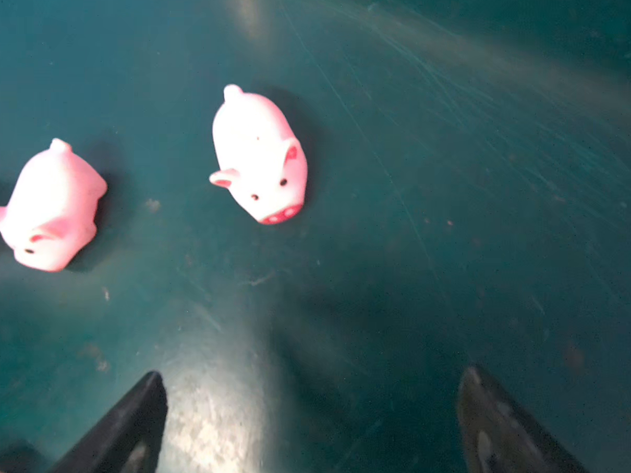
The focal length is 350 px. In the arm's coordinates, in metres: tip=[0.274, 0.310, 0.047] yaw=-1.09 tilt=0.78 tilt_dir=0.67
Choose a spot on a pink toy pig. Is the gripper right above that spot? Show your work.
Pink toy pig: at (257, 146)
Going straight down, the gripper lands at: (318, 366)
Offset right in the image ≈ -0.017 m
Offset up in the image ≈ 0.071 m
Image right, in the arm's axes = (cos(yaw), sin(yaw)) = (cos(-1.09), sin(-1.09)) = (0.462, -0.887)
Image up, in the arm's axes = (-sin(yaw), cos(yaw)) = (0.887, 0.462)
Move = offset right · image right + offset up · image up = -0.017 · (0.462, -0.887) + 0.071 · (0.887, 0.462) = (0.055, 0.048) m
Target = tip + move = (0.274, 0.310) + (0.055, 0.048) = (0.329, 0.358) m
Distance to move = √(0.055² + 0.048²) = 0.073 m
Lined up (within 0.02 m)? 0.073 ≥ 0.02, so no
